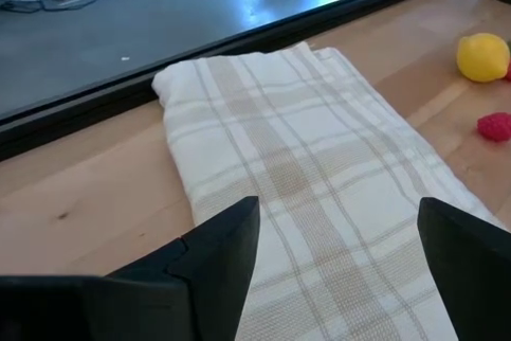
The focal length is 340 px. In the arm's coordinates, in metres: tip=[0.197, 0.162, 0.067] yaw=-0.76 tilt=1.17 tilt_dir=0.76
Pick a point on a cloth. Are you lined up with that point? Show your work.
Cloth: at (287, 135)
Going straight down, the gripper lands at: (308, 310)
Gap right in the image ≈ -0.015 m
Gap up in the image ≈ 0.118 m
Image right, in the arm's axes = (cos(yaw), sin(yaw)) = (cos(-0.76), sin(-0.76)) = (0.725, -0.689)
Image up, in the arm's axes = (-sin(yaw), cos(yaw)) = (0.689, 0.725)
Move = gap right × image right + gap up × image up = -0.015 × (0.725, -0.689) + 0.118 × (0.689, 0.725) = (0.070, 0.096) m
New position = tip + move = (0.197, 0.162) + (0.070, 0.096) = (0.267, 0.258) m
Length of the move = √(0.070² + 0.096²) = 0.119 m
Lined up (within 0.02 m)? 0.119 ≥ 0.02, so no
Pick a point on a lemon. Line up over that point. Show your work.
Lemon: at (482, 56)
Going straight down, the gripper lands at: (308, 310)
Gap right in the image ≈ 0.166 m
Gap up in the image ≈ 0.231 m
Image right, in the arm's axes = (cos(yaw), sin(yaw)) = (cos(-0.76), sin(-0.76)) = (0.725, -0.689)
Image up, in the arm's axes = (-sin(yaw), cos(yaw)) = (0.689, 0.725)
Move = gap right × image right + gap up × image up = 0.166 × (0.725, -0.689) + 0.231 × (0.689, 0.725) = (0.280, 0.053) m
New position = tip + move = (0.197, 0.162) + (0.280, 0.053) = (0.477, 0.215) m
Length of the move = √(0.280² + 0.053²) = 0.285 m
Lined up to begin with (within 0.02 m)? 0.285 ≥ 0.02, so no
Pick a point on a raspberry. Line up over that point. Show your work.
Raspberry: at (496, 125)
Going straight down, the gripper lands at: (308, 310)
Gap right in the image ≈ 0.153 m
Gap up in the image ≈ 0.148 m
Image right, in the arm's axes = (cos(yaw), sin(yaw)) = (cos(-0.76), sin(-0.76)) = (0.725, -0.689)
Image up, in the arm's axes = (-sin(yaw), cos(yaw)) = (0.689, 0.725)
Move = gap right × image right + gap up × image up = 0.153 × (0.725, -0.689) + 0.148 × (0.689, 0.725) = (0.213, 0.002) m
New position = tip + move = (0.197, 0.162) + (0.213, 0.002) = (0.410, 0.164) m
Length of the move = √(0.213² + 0.002²) = 0.213 m
Lined up to begin with (within 0.02 m)? 0.213 ≥ 0.02, so no
